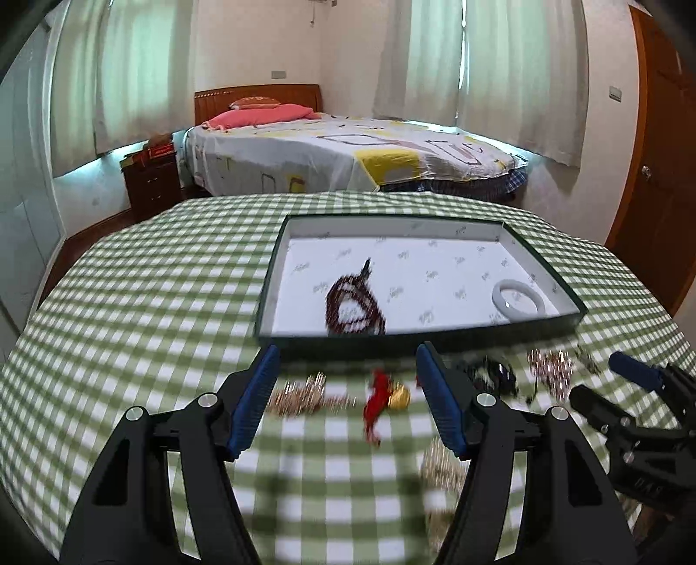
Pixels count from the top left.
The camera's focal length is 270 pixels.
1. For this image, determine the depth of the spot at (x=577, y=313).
19.6cm
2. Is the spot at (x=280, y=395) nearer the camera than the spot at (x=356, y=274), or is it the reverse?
The spot at (x=280, y=395)
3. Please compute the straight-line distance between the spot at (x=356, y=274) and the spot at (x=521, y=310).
19.2cm
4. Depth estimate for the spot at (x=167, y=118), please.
150.2cm
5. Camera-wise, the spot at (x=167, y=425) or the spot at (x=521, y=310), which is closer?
The spot at (x=167, y=425)
